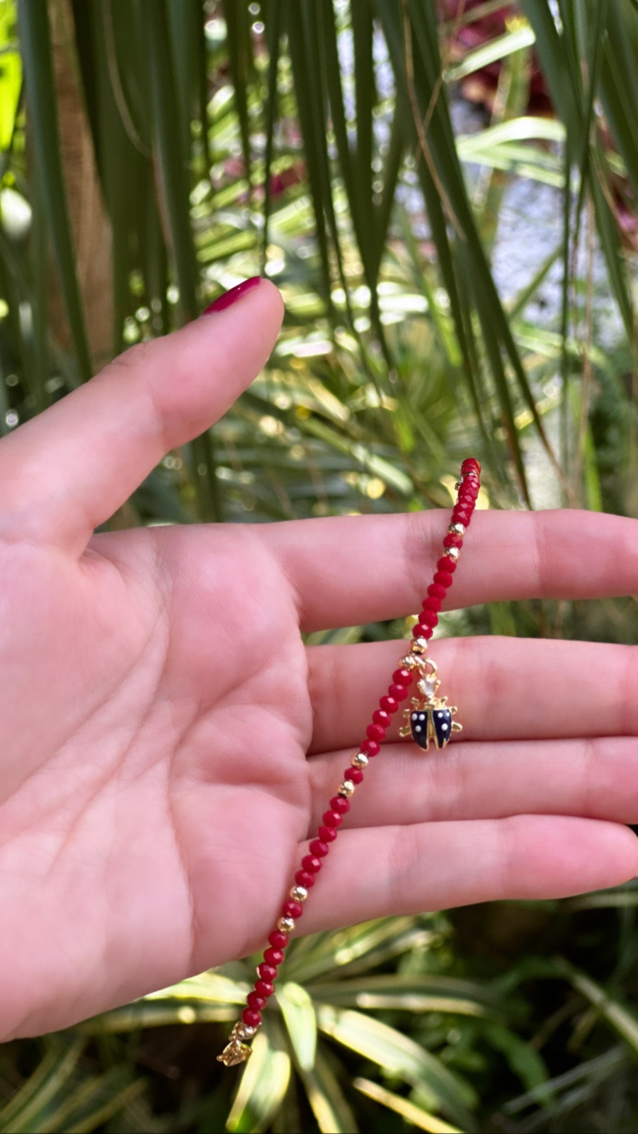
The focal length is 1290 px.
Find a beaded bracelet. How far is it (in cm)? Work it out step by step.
Position in the image: (416, 725)
Edges: (230, 1065), (476, 462)
Apparent size = sqrt((476 - 230)**2 + (1065 - 462)**2) = 651 px
Physical size ~ 11.6 cm
Depth = focal length * physical size / apparent size = 1290 * 11.6 / 651 = 23.0 cm
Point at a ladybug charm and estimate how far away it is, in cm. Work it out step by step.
Position in the image: (429, 714)
Edges: (428, 659), (428, 749)
Apparent size = 749 - 659 = 90 px
Physical size ~ 1.6 cm
Depth = focal length * physical size / apparent size = 1290 * 1.6 / 90 = 22.9 cm
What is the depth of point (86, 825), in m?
0.212
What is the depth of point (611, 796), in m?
0.225
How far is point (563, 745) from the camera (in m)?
0.229
